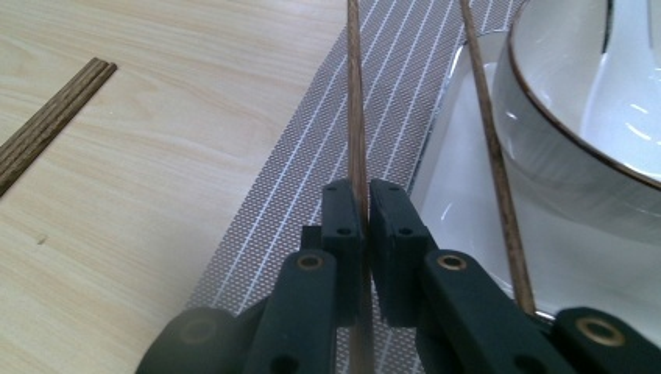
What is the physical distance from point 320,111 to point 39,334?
17.5 centimetres

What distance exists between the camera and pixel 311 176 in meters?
0.18

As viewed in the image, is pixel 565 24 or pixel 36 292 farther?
pixel 36 292

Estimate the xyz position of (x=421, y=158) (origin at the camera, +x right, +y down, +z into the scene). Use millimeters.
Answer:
(48, -15, 176)

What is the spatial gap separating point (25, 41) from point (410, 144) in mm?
300

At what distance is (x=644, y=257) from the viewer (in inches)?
5.63

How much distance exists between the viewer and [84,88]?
0.733 ft

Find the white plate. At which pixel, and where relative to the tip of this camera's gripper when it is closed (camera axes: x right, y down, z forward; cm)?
[459,203], offset (5.3, 0.2, 5.0)

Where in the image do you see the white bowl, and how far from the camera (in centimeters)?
[576,117], 14.1 centimeters

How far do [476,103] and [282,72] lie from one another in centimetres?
11.9

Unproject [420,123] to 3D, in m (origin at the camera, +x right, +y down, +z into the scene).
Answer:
(0.050, -0.035, 0.188)

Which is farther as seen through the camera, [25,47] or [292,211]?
[25,47]

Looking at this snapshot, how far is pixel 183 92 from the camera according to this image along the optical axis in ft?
0.71

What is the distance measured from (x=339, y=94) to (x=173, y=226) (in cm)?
11.8

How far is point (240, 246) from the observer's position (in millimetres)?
163

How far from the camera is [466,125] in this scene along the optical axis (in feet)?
0.60

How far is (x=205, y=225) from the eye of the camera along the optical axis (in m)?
0.17

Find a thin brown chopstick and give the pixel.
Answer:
(354, 117)

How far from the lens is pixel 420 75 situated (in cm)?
20.4
